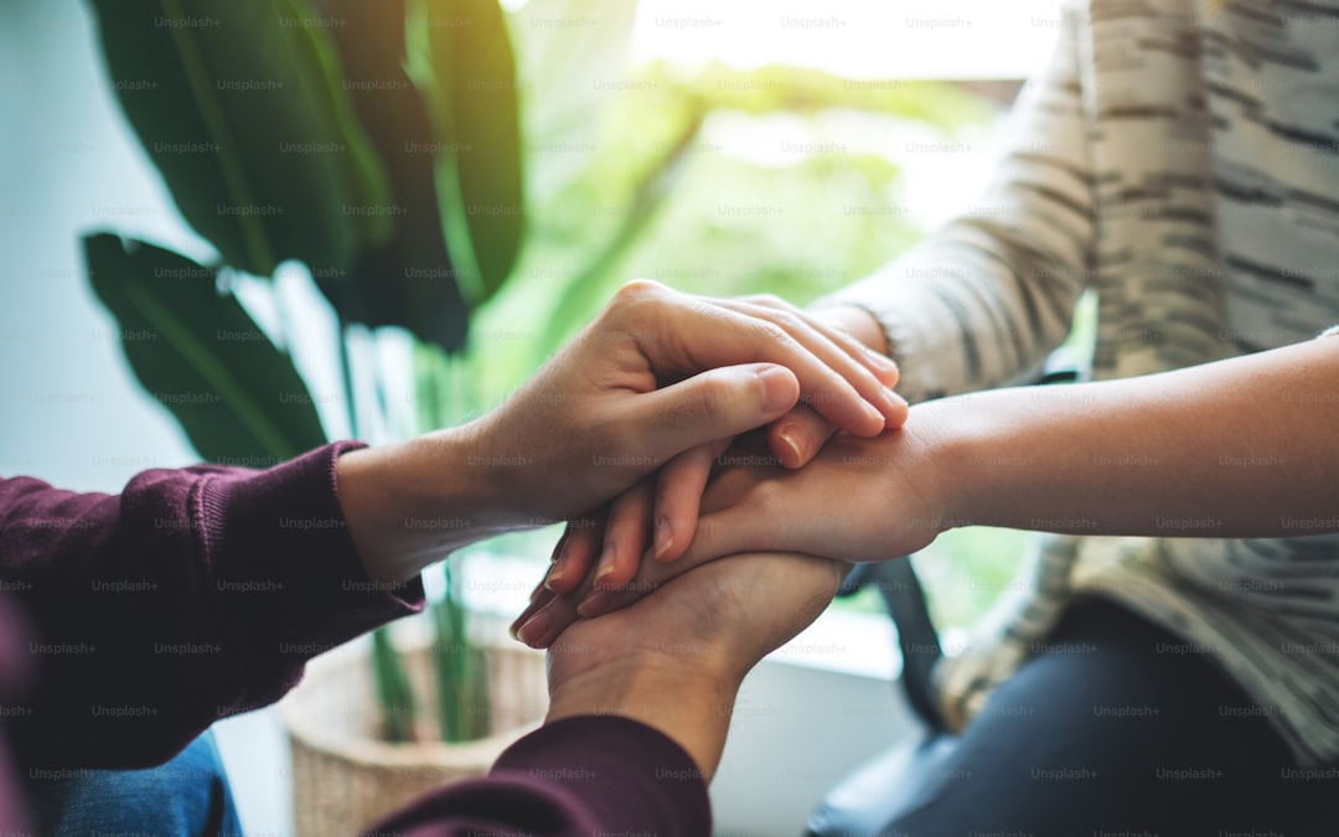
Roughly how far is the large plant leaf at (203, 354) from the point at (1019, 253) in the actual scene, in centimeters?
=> 74.8 cm
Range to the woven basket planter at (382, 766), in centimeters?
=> 135.6 cm
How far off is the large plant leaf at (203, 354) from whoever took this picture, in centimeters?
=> 128.4 cm
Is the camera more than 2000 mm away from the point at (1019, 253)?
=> no
